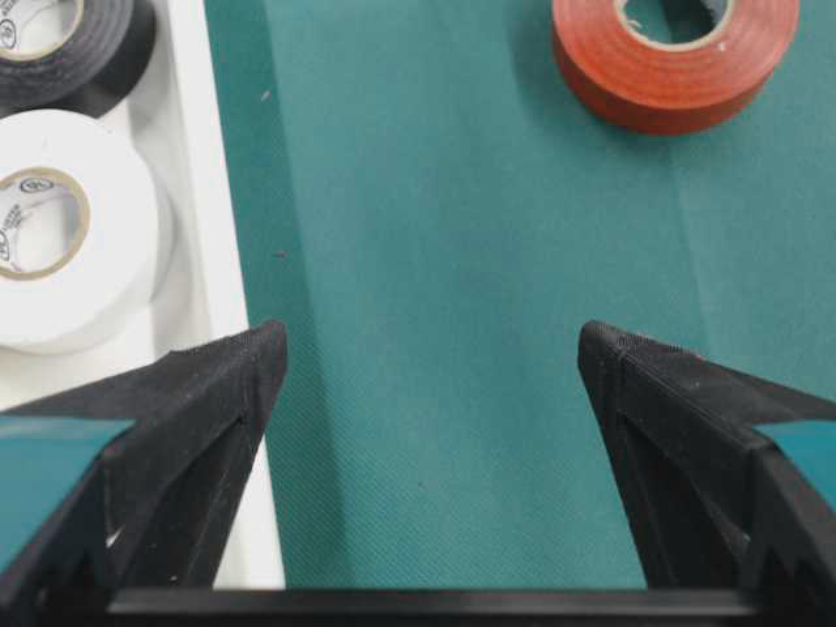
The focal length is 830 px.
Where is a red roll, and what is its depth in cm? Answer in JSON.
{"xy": [645, 85], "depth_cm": 24.5}
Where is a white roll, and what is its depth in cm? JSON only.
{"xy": [85, 221], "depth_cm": 25.4}
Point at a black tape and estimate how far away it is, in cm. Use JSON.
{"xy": [94, 71], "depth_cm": 26.8}
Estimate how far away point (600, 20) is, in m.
0.250
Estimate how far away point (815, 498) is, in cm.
8.5
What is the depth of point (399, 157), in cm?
27.0
